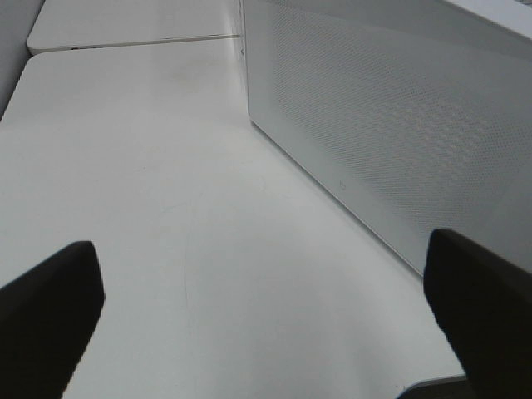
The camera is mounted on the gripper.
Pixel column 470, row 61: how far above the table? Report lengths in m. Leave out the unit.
0.216
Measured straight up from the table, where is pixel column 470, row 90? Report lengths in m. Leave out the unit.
0.199
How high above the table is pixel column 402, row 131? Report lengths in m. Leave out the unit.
0.139
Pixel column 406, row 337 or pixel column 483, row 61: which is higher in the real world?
pixel column 483, row 61
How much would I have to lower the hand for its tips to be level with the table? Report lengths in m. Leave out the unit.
0.244
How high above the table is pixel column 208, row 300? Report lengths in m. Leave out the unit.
0.000
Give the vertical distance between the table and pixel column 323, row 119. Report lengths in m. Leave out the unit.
0.095
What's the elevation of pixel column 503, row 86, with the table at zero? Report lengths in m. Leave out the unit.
0.212
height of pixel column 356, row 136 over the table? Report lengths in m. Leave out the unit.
0.104
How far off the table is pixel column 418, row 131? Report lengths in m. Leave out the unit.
0.148
